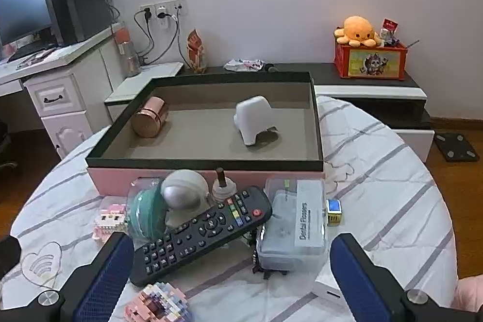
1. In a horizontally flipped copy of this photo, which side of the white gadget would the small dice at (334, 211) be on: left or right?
left
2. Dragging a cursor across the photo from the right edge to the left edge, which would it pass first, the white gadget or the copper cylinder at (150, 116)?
the white gadget
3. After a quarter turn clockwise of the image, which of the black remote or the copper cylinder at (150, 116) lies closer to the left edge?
the black remote
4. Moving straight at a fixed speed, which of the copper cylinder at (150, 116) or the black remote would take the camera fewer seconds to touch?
the black remote
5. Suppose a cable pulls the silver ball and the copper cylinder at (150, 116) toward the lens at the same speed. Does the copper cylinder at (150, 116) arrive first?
no
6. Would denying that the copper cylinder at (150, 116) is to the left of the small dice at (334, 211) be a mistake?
yes
